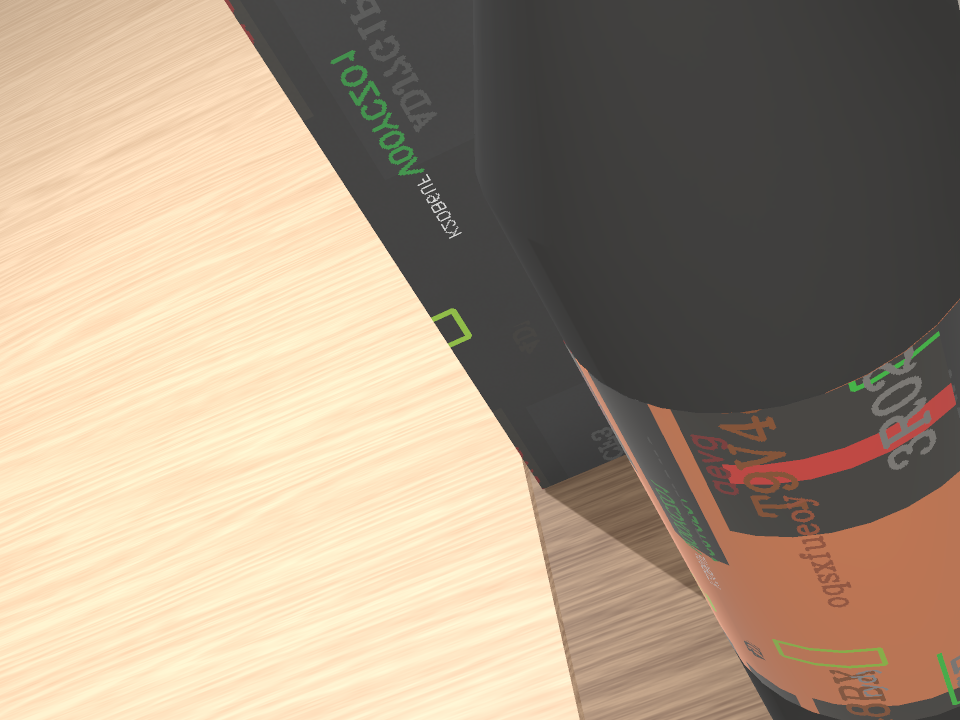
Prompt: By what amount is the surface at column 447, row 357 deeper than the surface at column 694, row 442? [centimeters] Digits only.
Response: 132

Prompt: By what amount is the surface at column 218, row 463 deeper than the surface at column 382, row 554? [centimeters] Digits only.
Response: 22

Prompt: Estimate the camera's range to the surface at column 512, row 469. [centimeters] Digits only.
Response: 135

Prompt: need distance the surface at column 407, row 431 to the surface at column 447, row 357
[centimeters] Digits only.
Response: 11

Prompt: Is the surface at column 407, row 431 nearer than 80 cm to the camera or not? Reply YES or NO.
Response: NO

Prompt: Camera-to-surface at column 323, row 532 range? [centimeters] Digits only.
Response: 141

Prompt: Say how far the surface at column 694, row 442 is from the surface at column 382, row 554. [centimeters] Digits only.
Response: 118

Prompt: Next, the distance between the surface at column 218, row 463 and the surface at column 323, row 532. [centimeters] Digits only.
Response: 23

